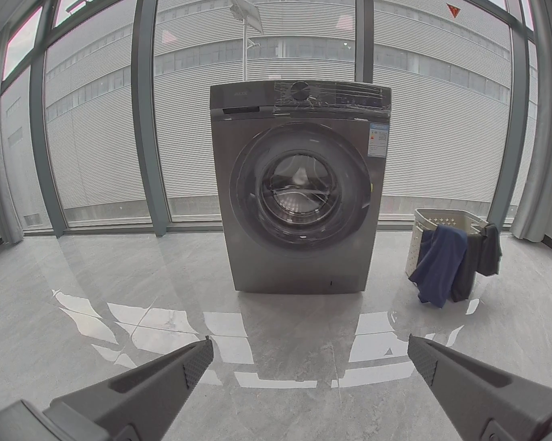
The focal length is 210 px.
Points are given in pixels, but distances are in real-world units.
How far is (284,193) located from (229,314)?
53.7 cm

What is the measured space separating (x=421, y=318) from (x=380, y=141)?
0.715 metres

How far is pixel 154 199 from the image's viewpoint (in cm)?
148.2

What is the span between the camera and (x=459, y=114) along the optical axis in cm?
114.2

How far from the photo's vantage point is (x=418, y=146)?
1.290 meters

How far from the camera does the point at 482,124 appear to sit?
1123 millimetres

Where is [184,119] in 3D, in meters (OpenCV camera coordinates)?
(-0.655, -0.708, 1.369)

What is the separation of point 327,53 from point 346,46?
0.134 m

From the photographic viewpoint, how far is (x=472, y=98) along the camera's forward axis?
41.99 inches

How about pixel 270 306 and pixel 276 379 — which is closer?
pixel 276 379

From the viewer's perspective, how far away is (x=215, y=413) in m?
0.444

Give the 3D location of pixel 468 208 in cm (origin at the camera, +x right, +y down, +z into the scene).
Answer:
(171.8, -14.1, 140.7)

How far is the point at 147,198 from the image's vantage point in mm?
1461

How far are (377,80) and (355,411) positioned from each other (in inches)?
67.94

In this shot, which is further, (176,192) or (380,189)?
(176,192)

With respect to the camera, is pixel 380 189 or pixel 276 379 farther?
pixel 380 189

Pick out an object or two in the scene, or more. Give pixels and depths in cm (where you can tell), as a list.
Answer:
- laundry basket (436, 219)
- washing machine (298, 185): 71.7 cm

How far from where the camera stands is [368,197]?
2.244 feet
